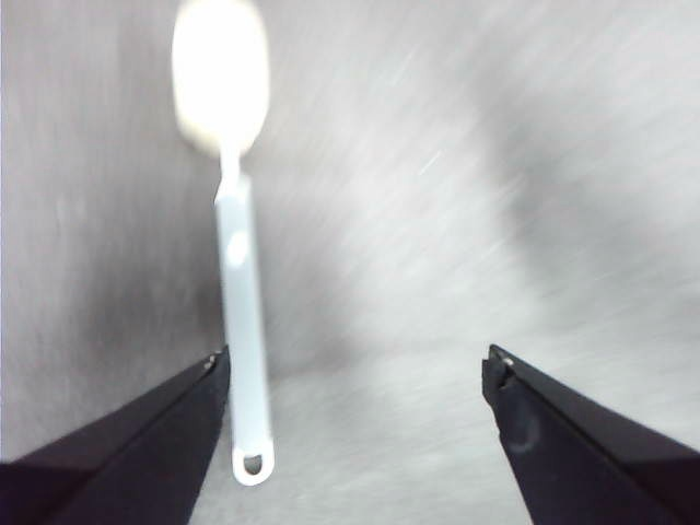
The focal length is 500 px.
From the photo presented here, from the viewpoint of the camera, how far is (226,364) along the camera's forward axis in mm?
130

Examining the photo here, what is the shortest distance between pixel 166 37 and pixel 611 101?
1.453 ft

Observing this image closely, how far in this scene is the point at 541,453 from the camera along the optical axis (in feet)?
0.34

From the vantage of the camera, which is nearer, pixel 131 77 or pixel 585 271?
pixel 131 77

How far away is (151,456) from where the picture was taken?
91 millimetres

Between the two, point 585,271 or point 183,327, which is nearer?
point 183,327

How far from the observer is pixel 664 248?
462 millimetres

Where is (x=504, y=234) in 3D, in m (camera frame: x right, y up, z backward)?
(0.116, 0.023, -0.395)

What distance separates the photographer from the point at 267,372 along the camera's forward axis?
28.3 cm

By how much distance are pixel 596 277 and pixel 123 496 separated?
407mm

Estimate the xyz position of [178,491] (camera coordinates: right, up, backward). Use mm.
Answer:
(-37, -47, -102)

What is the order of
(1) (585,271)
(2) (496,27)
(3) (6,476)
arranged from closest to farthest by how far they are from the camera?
(3) (6,476), (1) (585,271), (2) (496,27)

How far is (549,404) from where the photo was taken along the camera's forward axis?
9.8 centimetres

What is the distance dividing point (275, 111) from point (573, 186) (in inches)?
10.78

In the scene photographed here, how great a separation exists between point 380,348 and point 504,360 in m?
0.20

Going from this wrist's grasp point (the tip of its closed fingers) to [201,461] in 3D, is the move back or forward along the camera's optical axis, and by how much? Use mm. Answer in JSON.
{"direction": "back", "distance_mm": 20}

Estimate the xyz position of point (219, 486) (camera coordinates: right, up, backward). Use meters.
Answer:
(-0.070, -0.113, -0.253)

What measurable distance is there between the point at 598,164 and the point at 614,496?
46.2 centimetres

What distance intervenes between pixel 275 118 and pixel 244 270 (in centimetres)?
13.4

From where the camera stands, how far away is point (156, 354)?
0.27m

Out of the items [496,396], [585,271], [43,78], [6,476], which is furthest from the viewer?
[585,271]

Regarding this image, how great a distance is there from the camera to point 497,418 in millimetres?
124

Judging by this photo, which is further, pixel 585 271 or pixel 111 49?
pixel 585 271

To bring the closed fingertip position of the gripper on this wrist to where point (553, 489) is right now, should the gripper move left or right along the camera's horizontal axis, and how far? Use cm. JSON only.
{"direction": "right", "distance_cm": 3.9}

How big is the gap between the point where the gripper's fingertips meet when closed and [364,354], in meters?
0.18

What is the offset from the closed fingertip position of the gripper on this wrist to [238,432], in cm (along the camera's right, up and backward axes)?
(-6.2, -6.2, -12.8)

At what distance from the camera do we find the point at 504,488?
308 mm
